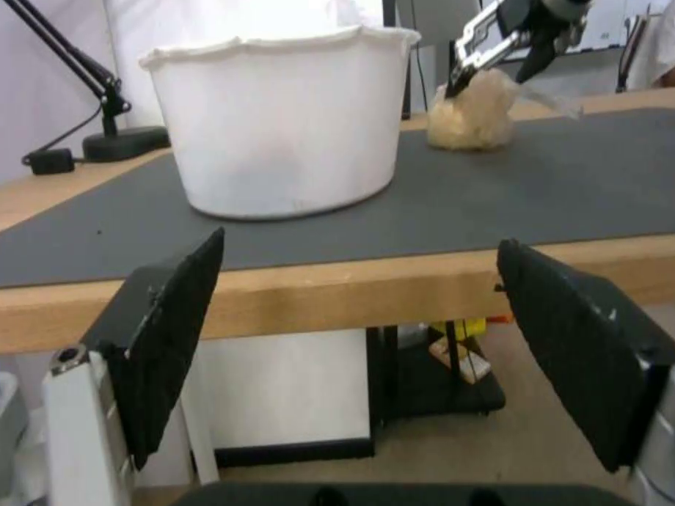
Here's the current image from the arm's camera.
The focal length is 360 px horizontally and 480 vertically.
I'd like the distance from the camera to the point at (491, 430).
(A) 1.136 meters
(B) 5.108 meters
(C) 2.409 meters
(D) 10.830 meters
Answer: (A)
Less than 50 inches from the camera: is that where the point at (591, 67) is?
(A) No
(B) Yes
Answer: (A)
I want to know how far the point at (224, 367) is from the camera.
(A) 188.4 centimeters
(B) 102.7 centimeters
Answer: (B)
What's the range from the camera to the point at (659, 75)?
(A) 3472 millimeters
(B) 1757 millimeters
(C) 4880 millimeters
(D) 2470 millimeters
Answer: (B)
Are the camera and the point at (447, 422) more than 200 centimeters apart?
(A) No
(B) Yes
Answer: (A)
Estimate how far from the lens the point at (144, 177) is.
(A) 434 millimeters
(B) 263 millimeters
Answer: (A)
